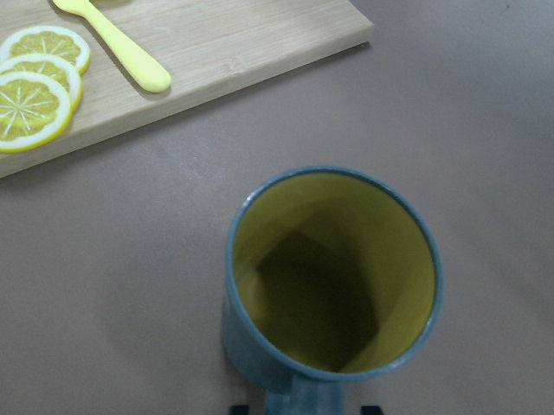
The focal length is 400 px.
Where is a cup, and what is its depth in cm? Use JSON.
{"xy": [333, 283], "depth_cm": 23.5}
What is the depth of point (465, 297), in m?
0.255
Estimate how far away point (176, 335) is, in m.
0.216
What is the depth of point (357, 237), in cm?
19.7
